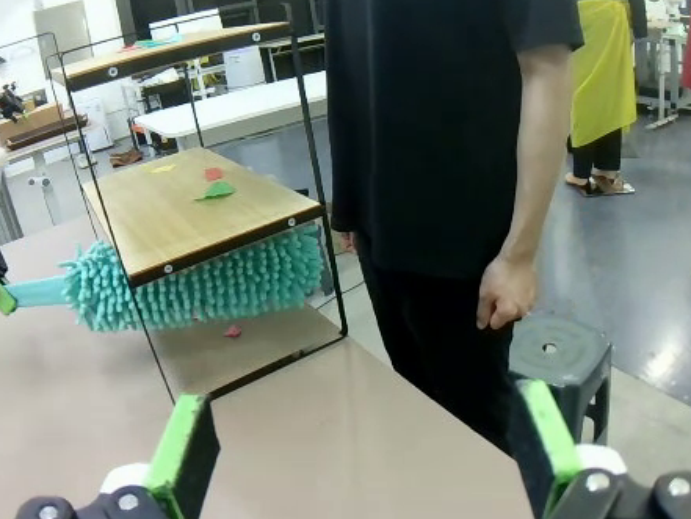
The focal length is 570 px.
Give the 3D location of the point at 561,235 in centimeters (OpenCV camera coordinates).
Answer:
(98.3, -10.1, 243.5)

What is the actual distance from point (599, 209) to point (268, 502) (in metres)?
2.591

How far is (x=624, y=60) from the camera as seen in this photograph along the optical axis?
2.296 meters

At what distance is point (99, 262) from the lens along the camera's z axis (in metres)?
0.565

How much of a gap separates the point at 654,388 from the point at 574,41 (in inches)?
51.32

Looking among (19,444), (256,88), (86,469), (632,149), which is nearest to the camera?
(86,469)

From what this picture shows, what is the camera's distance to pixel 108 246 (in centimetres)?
58.0

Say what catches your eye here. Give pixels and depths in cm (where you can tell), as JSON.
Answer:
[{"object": "shelf", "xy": [177, 226], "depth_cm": 56.7}, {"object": "duster", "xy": [193, 289], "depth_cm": 58.0}, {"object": "black stool", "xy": [560, 356]}]

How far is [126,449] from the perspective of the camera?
0.506 metres

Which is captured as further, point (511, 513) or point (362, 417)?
point (362, 417)

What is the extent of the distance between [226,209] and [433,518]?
1.213 ft

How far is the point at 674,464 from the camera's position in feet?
3.970

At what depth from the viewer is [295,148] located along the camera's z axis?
4.036 meters

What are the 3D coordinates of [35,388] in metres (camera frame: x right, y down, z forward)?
(-0.381, 0.162, 0.611)

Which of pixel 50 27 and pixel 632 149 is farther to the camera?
pixel 50 27

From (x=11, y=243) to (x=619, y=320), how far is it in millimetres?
1843

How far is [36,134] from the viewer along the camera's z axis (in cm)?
214.3

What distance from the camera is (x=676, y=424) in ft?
4.365
